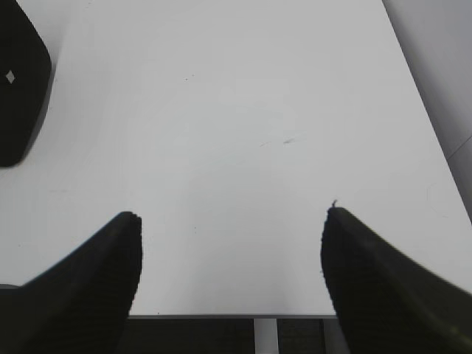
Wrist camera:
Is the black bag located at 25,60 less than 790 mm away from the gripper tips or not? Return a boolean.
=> true
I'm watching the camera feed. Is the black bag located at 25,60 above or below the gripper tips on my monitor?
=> above
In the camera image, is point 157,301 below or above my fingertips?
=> below
